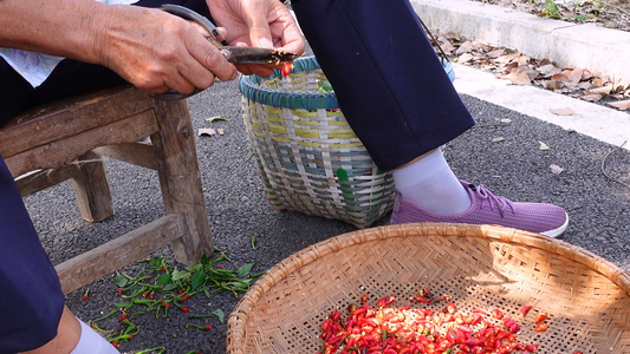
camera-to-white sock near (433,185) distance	1.28 m
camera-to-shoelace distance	1.33 m
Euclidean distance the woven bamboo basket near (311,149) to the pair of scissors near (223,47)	0.32 m
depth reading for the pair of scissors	1.06 m
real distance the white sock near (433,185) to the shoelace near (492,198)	0.11 m
